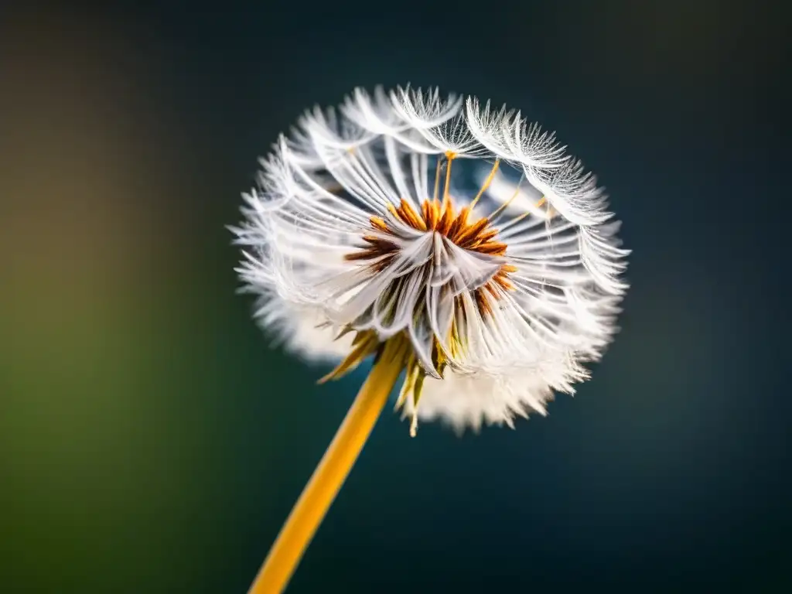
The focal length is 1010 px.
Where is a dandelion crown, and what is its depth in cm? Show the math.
Pixel: (436, 252)
Edge pixels: (259, 179), (614, 325)
Apparent span = sqrt((614 - 259)^2 + (325 - 179)^2) = 384 px
Real span: about 4.2 cm
Depth = focal length * real span / apparent span = 1010 * 4.2 / 384 = 11.0 cm
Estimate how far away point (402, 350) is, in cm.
10.1
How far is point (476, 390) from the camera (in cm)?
11.7
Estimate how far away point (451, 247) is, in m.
0.105
